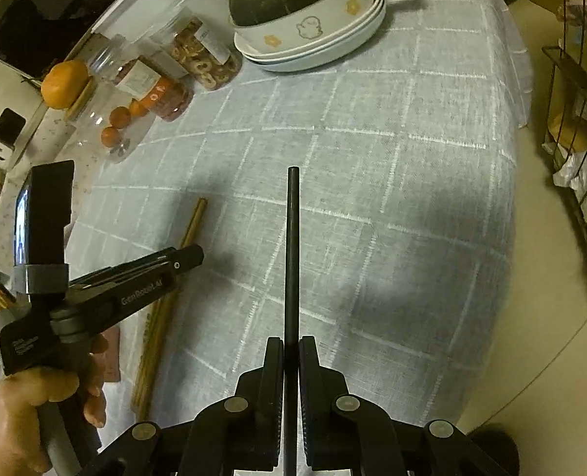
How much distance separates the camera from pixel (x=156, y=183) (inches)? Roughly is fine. 13 inches, roughly.
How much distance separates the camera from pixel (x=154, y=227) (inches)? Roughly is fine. 12 inches, roughly.
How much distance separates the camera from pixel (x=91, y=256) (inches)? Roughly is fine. 15 inches, roughly.
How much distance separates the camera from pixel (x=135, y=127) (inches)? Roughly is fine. 17 inches, roughly.
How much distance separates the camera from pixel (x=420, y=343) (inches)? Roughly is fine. 6 inches, roughly.
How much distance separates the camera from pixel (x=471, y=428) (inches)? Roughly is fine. 12 inches, roughly.
